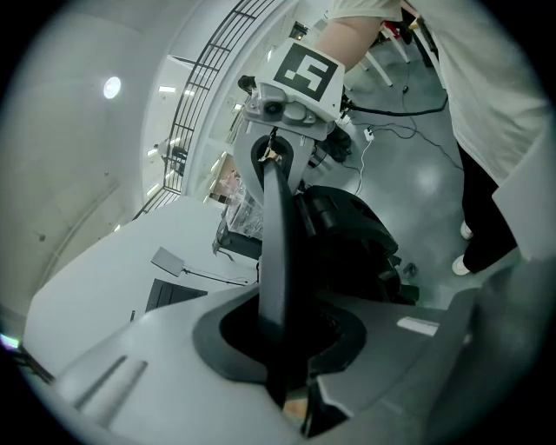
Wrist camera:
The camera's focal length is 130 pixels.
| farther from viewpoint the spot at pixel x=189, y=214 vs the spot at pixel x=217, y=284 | the spot at pixel x=189, y=214 |
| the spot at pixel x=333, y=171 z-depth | 1.67 m |
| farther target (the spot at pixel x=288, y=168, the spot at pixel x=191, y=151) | the spot at pixel x=191, y=151 |
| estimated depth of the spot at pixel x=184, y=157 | 3.69 m |
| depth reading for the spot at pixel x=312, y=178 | 2.09 m |
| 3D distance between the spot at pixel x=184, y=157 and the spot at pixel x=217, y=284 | 4.36 m |
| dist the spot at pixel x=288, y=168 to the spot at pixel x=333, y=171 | 1.79 m |
